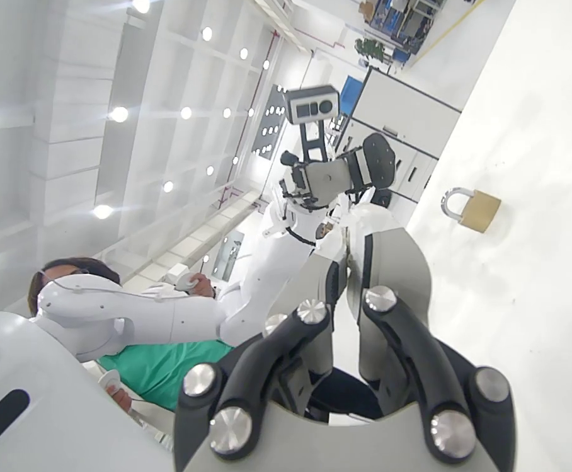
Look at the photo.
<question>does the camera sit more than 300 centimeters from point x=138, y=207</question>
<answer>Yes.</answer>
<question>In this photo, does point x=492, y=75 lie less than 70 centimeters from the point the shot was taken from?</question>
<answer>Yes.</answer>
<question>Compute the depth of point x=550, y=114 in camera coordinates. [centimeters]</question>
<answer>26.6 centimeters.</answer>
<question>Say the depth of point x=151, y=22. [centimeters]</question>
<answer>362.7 centimeters.</answer>
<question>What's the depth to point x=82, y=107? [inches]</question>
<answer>132.7 inches.</answer>
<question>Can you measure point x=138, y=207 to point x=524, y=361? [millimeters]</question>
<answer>5339 millimeters.</answer>
